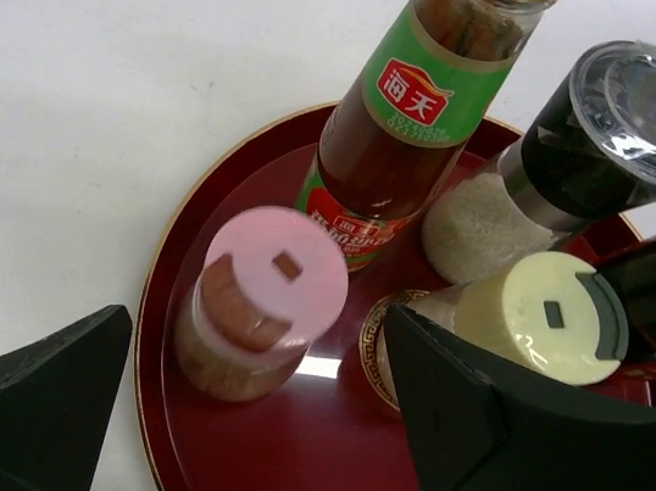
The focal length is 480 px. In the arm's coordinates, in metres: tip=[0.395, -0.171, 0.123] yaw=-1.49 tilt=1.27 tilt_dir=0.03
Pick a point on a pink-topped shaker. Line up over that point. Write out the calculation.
Pink-topped shaker: pixel (267, 294)
Spot straight below the gripper: (255, 316)
Gap right in the image ≈ 0.004 m
Gap up in the image ≈ 0.007 m
Image right, in the arm's axes = (cos(yaw), sin(yaw)) = (cos(-1.49), sin(-1.49)) = (0.081, -0.997)
Image up, in the arm's axes = (-sin(yaw), cos(yaw)) = (0.997, 0.081)
Move = gap right × image right + gap up × image up = 0.004 × (0.081, -0.997) + 0.007 × (0.997, 0.081) = (0.007, -0.003) m
Target = tip + move = (0.395, -0.171) + (0.007, -0.003) = (0.402, -0.174) m
Length of the move = √(0.007² + (-0.003)²) = 0.008 m
Lined up to begin with (within 0.02 m)? 0.008 < 0.02, so yes
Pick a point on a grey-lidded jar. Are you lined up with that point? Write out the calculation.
Grey-lidded jar: pixel (589, 162)
Spot straight below the gripper: (255, 316)
Gap right in the image ≈ 0.114 m
Gap up in the image ≈ 0.054 m
Image right, in the arm's axes = (cos(yaw), sin(yaw)) = (cos(-1.49), sin(-1.49)) = (0.081, -0.997)
Image up, in the arm's axes = (-sin(yaw), cos(yaw)) = (0.997, 0.081)
Move = gap right × image right + gap up × image up = 0.114 × (0.081, -0.997) + 0.054 × (0.997, 0.081) = (0.063, -0.109) m
Target = tip + move = (0.395, -0.171) + (0.063, -0.109) = (0.458, -0.280) m
Length of the move = √(0.063² + (-0.109)²) = 0.126 m
Lined up (within 0.02 m)? 0.126 ≥ 0.02, so no
